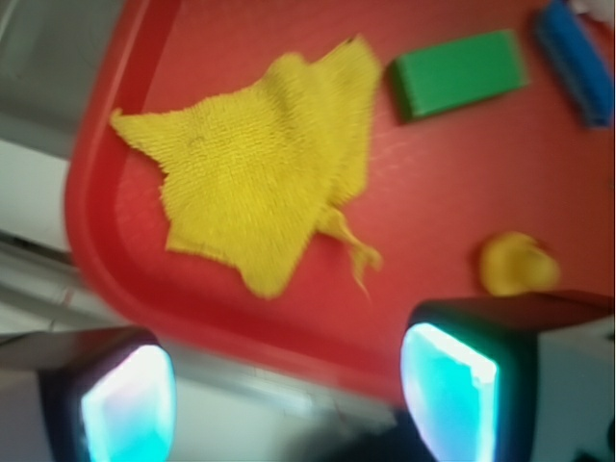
1. What's the camera depth reading for pixel 427,124?
around 14.8 cm
2. Point to a small yellow rubber duck. Answer "n/a" if you can't see it.
518,263
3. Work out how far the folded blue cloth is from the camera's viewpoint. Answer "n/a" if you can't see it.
n/a
4. What depth does the camera see pixel 237,126 at?
around 12.6 cm
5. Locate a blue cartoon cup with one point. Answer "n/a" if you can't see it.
n/a
6. Where in the image can you see a green block? Answer "n/a" if you can't see it.
460,75
7. Where in the image do you see the yellow cloth, and how far from the camera (in cm)? Answer "n/a" if you can't see it.
256,178, 12.3 cm
